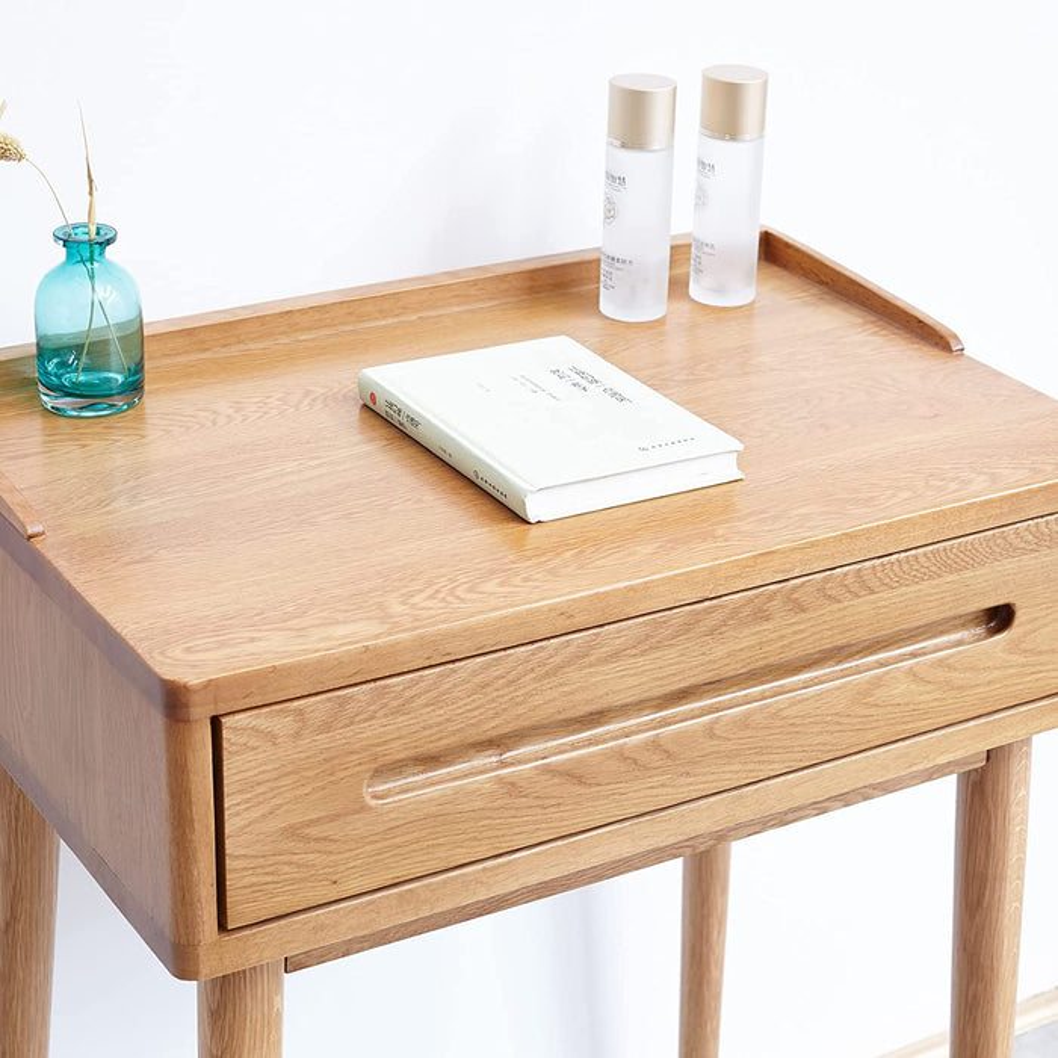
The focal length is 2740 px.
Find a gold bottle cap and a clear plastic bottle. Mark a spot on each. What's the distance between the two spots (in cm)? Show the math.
Gold bottle cap: at (641, 111), depth ≈ 160.2 cm
Clear plastic bottle: at (638, 198), depth ≈ 163.3 cm
Offset across the image ≈ 4.7 cm
Depth offset = 163.3 − 160.2 = 3.1 cm
Total distance = √(offset across the image² + depth offset²) = √(4.7² + 3.1²) = 5.6 cm
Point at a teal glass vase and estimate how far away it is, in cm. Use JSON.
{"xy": [88, 330], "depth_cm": 149.4}
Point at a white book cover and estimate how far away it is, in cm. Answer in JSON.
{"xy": [550, 426], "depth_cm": 147.4}
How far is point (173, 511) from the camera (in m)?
1.418
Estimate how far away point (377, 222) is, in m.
1.728
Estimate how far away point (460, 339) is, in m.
1.649
